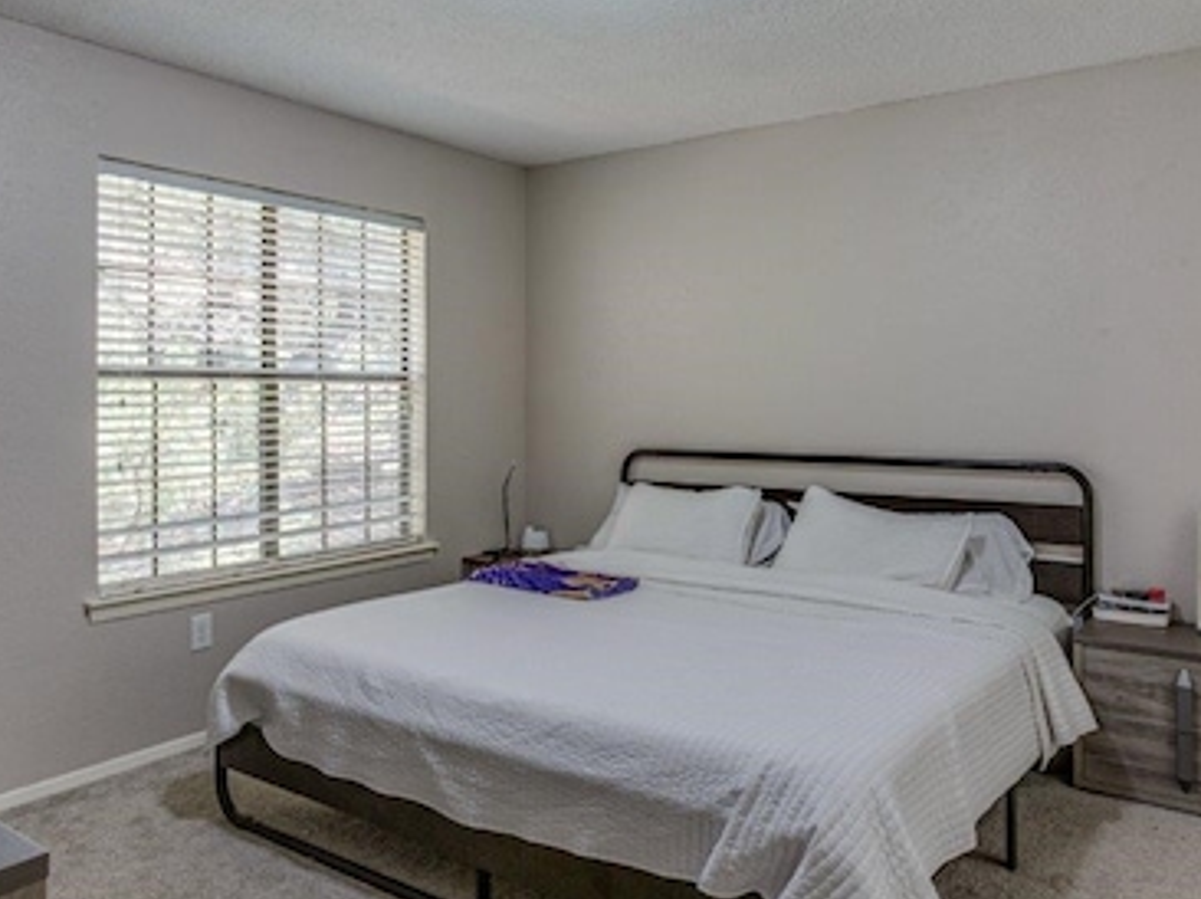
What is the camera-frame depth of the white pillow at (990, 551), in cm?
354.9
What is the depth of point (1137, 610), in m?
3.373
